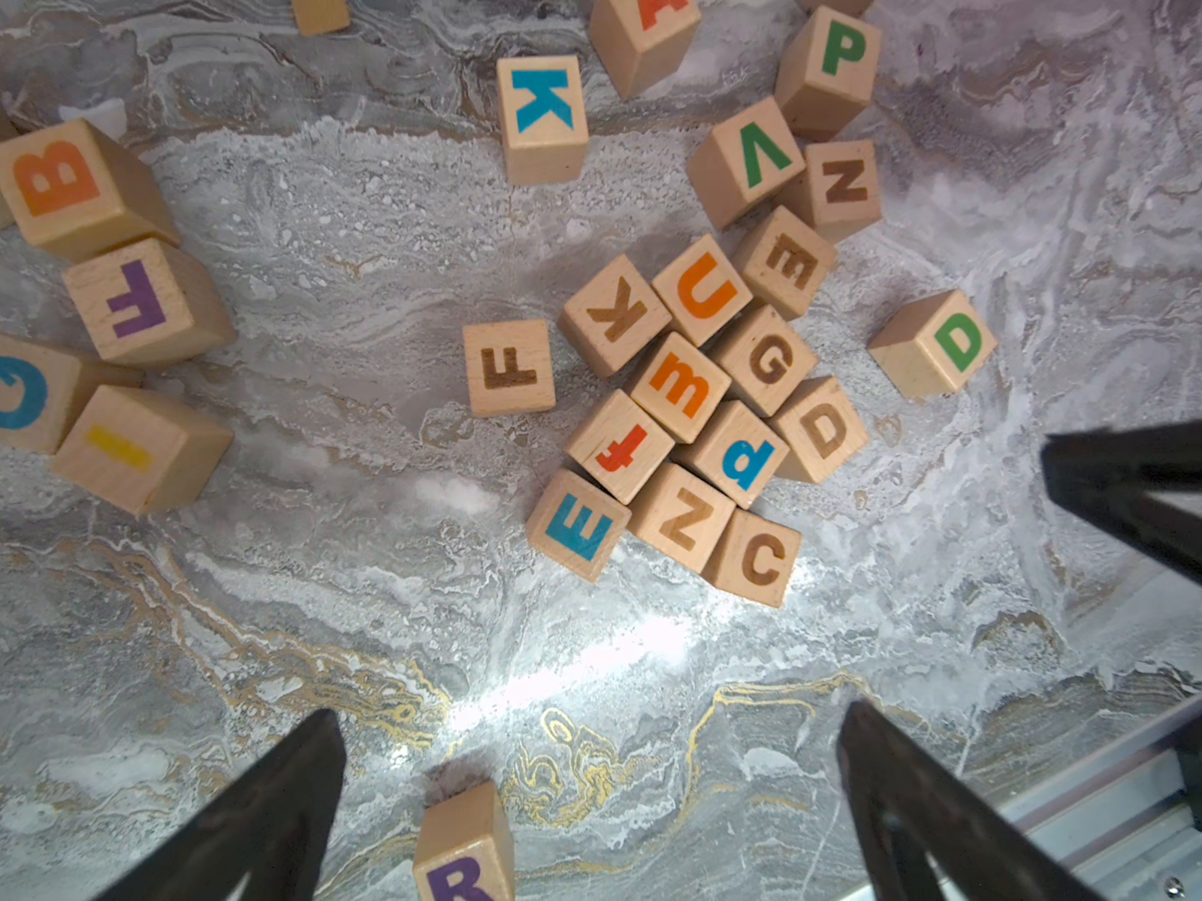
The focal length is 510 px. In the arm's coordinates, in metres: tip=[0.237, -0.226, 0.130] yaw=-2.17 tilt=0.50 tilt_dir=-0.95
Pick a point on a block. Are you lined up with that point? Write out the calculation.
Block: at (25, 386)
Going straight down, the gripper lands at: (541, 570)
Gap right in the image: about -0.160 m
Gap up in the image: about 0.068 m
Image right, in the arm's axes = (cos(yaw), sin(yaw)) = (cos(-2.17), sin(-2.17)) = (-0.564, -0.826)
Image up, in the arm's axes = (-sin(yaw), cos(yaw)) = (0.826, -0.564)
Move = gap right * image right + gap up * image up = -0.160 * (-0.564, -0.826) + 0.068 * (0.826, -0.564) = (0.146, 0.094) m
Goal = tip + move = (0.237, -0.226) + (0.146, 0.094) = (0.383, -0.132) m
Length of the move = sqrt(0.146^2 + 0.094^2) = 0.174 m
Lined up (within 0.02 m)? 0.174 >= 0.02, so no
